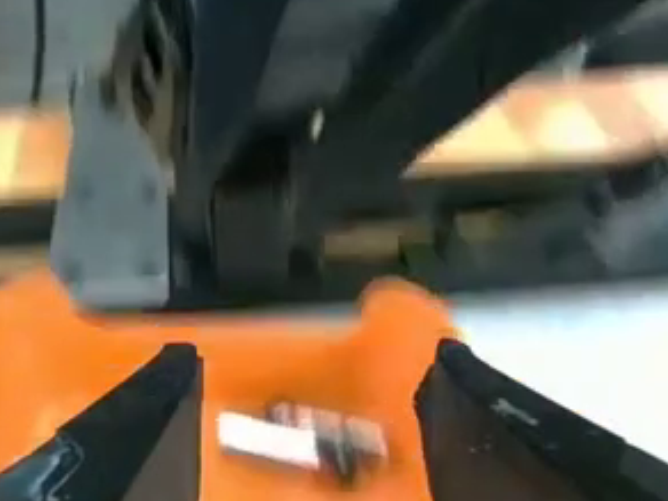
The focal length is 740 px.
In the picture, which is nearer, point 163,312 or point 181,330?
point 181,330

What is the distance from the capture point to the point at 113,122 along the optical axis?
14.51 inches

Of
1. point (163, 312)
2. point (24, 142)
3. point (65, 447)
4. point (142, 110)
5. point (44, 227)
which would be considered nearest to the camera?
point (65, 447)

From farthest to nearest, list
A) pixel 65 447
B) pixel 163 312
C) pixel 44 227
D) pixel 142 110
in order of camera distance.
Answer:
1. pixel 44 227
2. pixel 163 312
3. pixel 142 110
4. pixel 65 447

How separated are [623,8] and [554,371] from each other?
0.229 meters

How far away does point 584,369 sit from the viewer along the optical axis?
302mm

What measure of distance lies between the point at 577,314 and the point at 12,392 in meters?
0.226

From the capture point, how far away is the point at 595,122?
1.442 feet

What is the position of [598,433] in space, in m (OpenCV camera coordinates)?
(0.026, 0.018, 0.079)

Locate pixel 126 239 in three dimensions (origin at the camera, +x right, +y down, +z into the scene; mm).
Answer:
(-87, -5, 301)

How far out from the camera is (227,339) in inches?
10.02

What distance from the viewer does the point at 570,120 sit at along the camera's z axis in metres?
0.438

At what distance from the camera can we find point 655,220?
312 mm

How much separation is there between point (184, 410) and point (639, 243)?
27.3 cm

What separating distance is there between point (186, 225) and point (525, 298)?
14.7 cm

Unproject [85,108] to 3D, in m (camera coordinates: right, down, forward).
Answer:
(-0.132, -0.075, 0.378)

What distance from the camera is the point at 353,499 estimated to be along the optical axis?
0.818ft

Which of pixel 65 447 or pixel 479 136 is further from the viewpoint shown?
pixel 479 136

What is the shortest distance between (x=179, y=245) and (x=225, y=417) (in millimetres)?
76

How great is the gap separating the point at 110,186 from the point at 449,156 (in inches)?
6.81

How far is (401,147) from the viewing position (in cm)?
10.7

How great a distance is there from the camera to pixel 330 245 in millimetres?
328

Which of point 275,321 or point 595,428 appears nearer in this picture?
point 595,428
